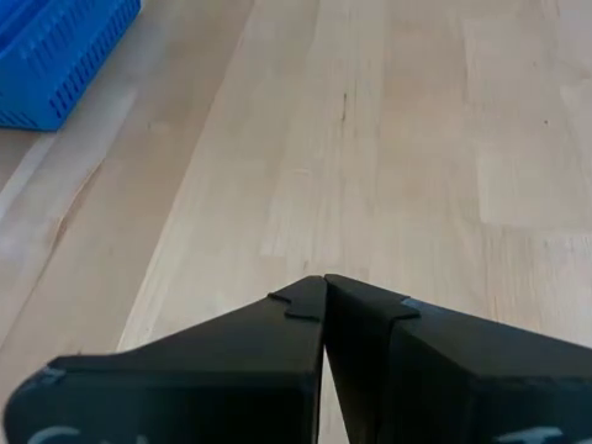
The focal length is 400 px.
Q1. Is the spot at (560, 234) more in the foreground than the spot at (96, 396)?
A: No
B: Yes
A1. A

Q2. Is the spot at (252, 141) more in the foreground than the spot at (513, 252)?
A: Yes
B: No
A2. B

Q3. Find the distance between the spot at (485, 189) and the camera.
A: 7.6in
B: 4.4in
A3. A

